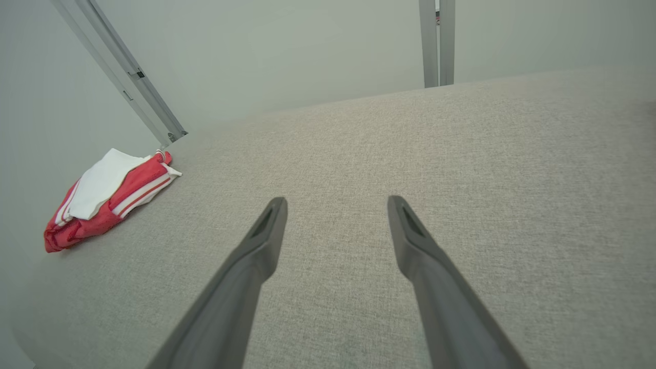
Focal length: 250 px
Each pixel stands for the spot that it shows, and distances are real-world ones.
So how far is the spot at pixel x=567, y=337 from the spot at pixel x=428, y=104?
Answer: 29.5 cm
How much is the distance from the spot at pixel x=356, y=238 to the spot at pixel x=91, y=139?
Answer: 92.7 cm
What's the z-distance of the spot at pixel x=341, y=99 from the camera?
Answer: 78.5 cm
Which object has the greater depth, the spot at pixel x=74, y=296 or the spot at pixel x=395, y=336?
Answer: The spot at pixel x=74, y=296
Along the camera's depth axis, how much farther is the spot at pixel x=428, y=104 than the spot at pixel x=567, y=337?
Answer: 22.1 cm
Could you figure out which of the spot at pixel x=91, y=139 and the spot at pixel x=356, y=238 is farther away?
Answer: The spot at pixel x=91, y=139
